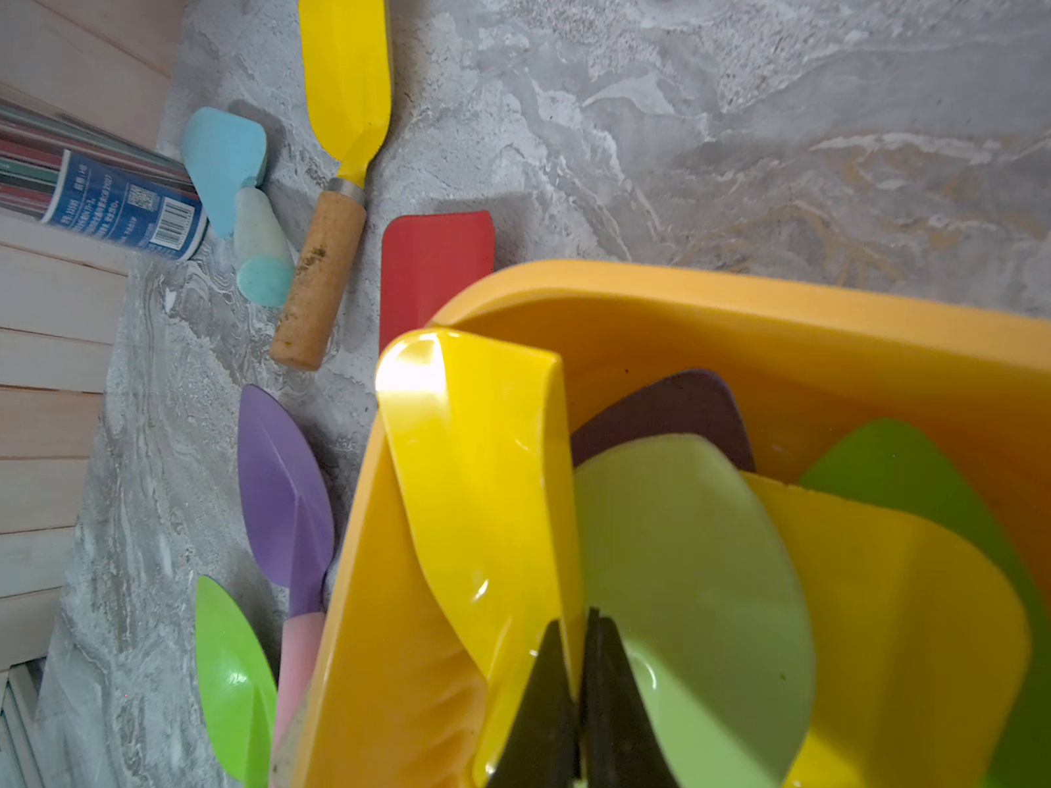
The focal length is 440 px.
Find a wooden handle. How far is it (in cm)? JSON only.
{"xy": [322, 275], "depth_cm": 20.7}
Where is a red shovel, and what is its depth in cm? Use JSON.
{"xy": [435, 248], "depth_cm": 17.7}
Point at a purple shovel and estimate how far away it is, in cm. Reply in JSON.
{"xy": [287, 511], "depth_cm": 23.2}
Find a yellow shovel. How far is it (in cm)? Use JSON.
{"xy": [343, 26], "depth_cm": 21.9}
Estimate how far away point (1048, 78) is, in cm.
10.4
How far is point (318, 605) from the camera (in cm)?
21.9
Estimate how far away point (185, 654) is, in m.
0.281
